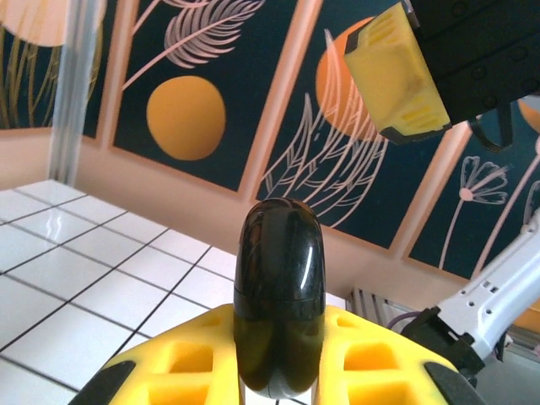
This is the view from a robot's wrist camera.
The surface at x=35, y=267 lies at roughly 47.7 cm from the camera.
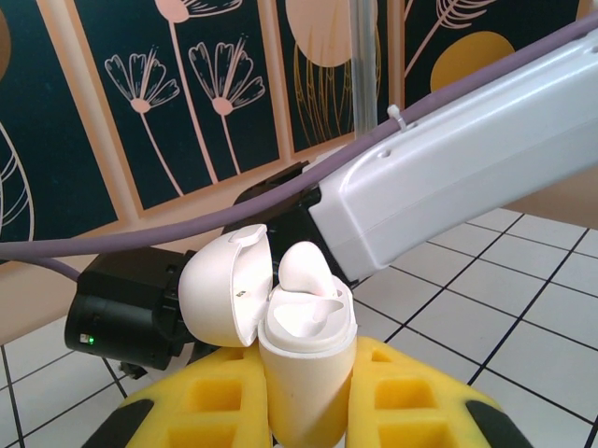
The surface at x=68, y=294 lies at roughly 57.6 cm from the camera.
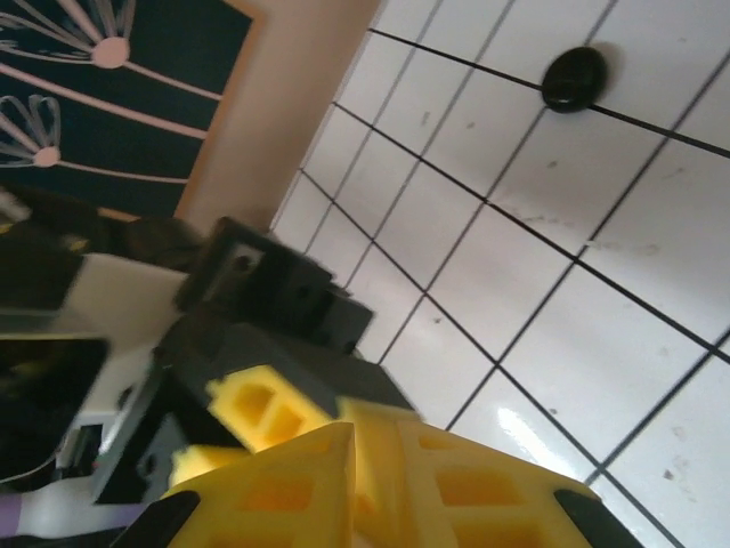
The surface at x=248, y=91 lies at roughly 61.5 cm from the camera.
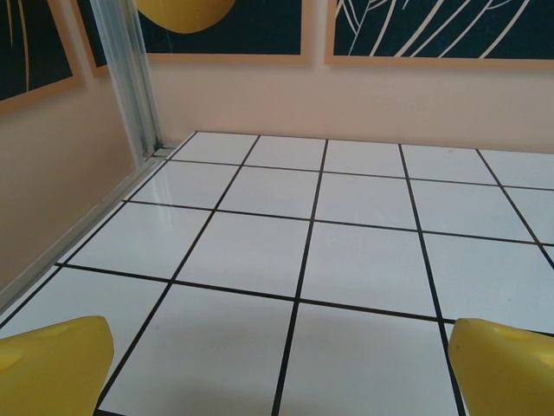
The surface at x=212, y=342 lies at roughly 22.4 cm from the camera.
